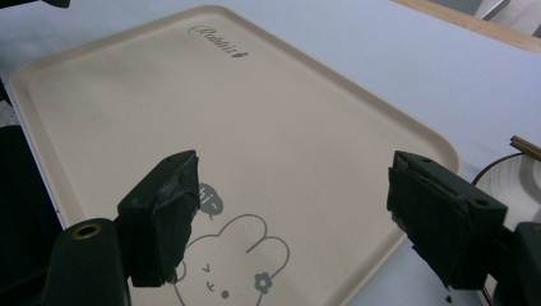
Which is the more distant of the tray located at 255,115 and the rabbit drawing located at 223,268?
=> The tray.
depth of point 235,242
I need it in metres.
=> 0.190 metres.
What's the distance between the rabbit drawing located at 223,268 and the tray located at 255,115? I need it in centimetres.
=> 14.3 centimetres.
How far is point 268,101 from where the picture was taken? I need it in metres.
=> 0.279 metres.
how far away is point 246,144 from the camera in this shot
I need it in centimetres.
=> 24.5 centimetres.
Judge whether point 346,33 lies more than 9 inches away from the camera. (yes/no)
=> Yes.
